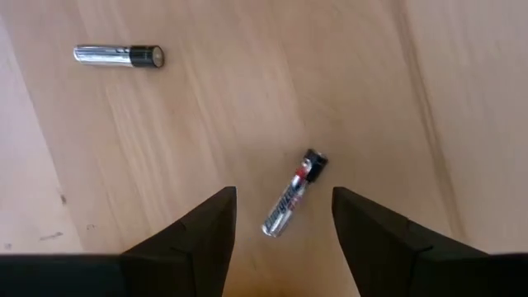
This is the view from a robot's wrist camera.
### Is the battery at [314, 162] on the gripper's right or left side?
right

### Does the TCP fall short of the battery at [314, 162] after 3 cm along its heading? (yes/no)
No.

